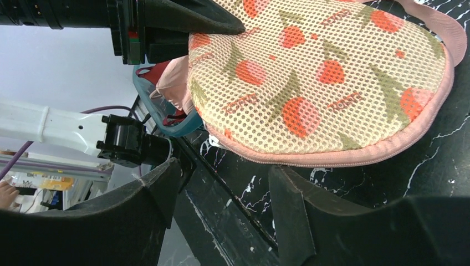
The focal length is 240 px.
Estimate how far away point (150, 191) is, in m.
0.092
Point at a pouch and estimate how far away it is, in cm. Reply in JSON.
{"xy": [320, 88], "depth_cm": 15.2}
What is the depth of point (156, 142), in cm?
48.3
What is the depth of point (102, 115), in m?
0.413
